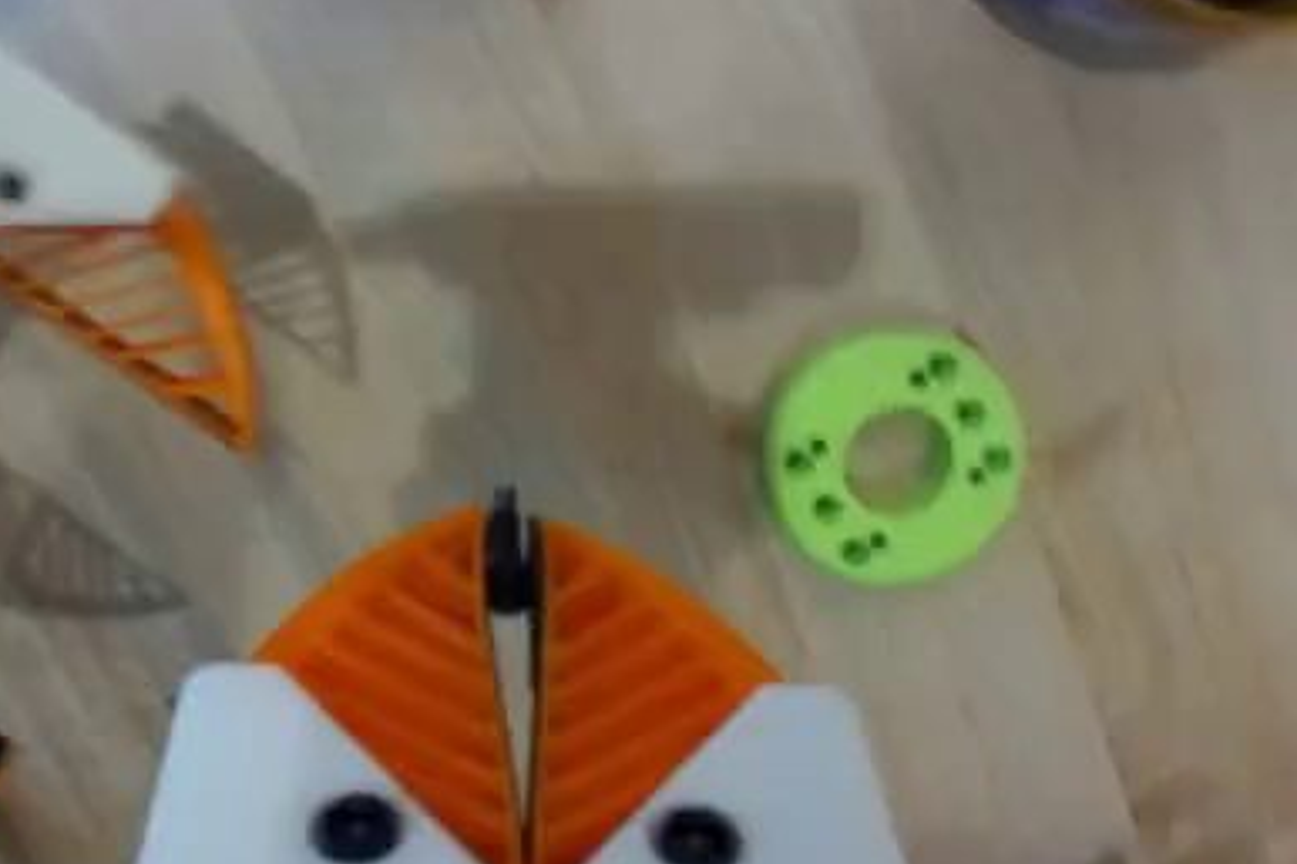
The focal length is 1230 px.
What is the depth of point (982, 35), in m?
0.410
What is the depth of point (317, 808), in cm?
14.4
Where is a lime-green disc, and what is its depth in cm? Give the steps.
Pixel: (902, 368)
Edges: (767, 455), (1023, 455)
Size in the image = 1023 − 767 = 256 px
Physical size ≈ 8.9 cm
Distance from the camera = focal length × physical size / size in the image = 1230 × 8.9 / 256 = 42.8 cm
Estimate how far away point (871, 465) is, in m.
0.441
